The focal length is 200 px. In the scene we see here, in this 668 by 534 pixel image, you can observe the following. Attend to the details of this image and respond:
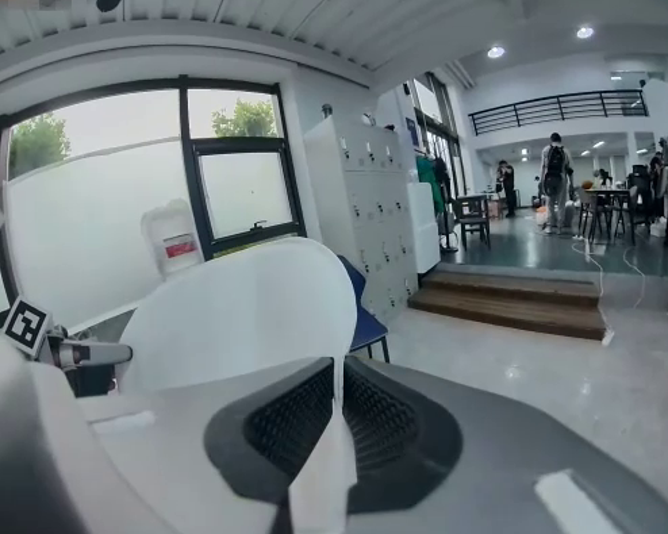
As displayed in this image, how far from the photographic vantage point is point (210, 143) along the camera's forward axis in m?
1.381

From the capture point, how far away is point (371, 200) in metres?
1.587

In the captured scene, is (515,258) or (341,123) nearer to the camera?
(341,123)

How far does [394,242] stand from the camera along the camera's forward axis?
1.812m

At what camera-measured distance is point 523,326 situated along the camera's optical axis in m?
1.201

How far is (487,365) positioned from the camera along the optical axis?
1065 millimetres

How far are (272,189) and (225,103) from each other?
36.94 inches

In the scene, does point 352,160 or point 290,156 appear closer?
point 352,160

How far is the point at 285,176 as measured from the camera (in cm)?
184.9

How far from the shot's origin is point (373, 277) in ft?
5.521

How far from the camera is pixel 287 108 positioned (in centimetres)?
164.8

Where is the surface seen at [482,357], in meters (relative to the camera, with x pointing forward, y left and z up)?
(1.145, -1.001, -0.630)

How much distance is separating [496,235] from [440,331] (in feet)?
8.094

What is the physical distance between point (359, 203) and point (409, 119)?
2.356m

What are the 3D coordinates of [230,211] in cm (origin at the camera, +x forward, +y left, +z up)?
(159.6, 87.7, 46.2)

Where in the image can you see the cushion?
(246,314)

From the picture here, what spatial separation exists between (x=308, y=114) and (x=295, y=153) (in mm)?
401

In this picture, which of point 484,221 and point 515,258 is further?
point 484,221
